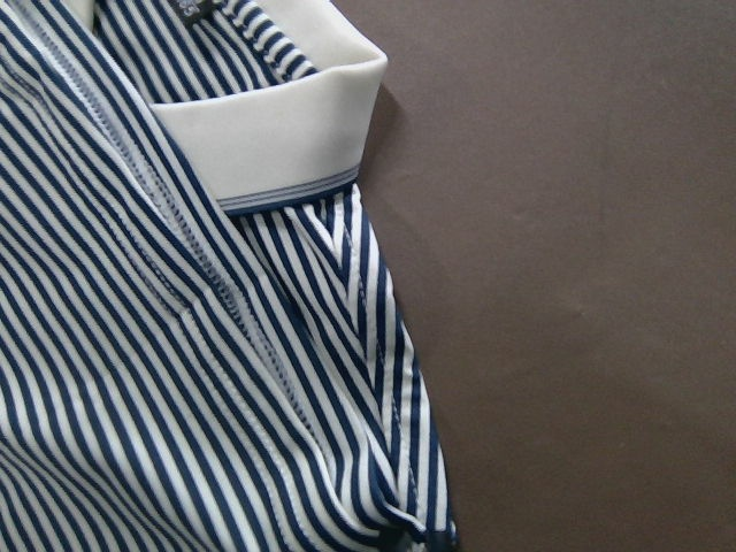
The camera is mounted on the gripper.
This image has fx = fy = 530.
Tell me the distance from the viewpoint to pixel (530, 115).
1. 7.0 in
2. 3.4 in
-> 1. 7.0 in
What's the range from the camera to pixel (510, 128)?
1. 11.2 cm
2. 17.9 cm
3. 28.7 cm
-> 2. 17.9 cm
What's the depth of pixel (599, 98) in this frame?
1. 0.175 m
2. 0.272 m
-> 1. 0.175 m
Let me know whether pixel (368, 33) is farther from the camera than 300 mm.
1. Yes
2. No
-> 2. No
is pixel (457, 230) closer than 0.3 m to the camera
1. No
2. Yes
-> 2. Yes
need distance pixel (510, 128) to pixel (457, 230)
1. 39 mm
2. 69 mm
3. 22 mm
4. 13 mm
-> 1. 39 mm
